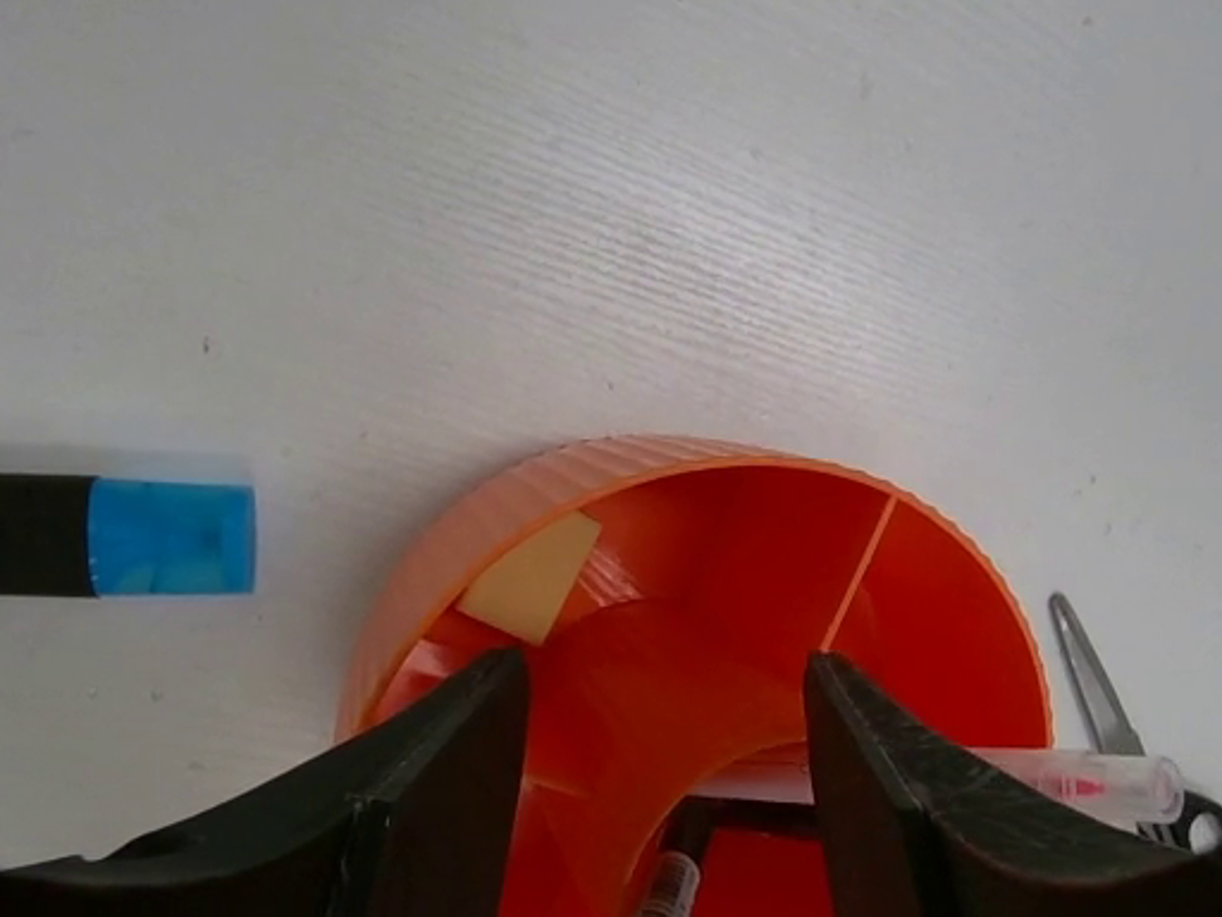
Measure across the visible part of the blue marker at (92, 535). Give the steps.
Real span ≈ 2.6 cm
Opposite edges: (91, 596), (94, 479)
Span in the image = √((94 − 91)² + (596 − 479)²) = 117 px
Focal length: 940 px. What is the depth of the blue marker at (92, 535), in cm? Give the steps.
Depth = focal length × real span / span in the image = 940 × 2.6 / 117 = 20.9 cm
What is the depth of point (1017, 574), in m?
0.306
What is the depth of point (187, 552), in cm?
20.7
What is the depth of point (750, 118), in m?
0.246
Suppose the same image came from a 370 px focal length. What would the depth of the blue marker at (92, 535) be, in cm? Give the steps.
Depth = focal length × real span / span in the image = 370 × 2.6 / 117 = 8.2 cm
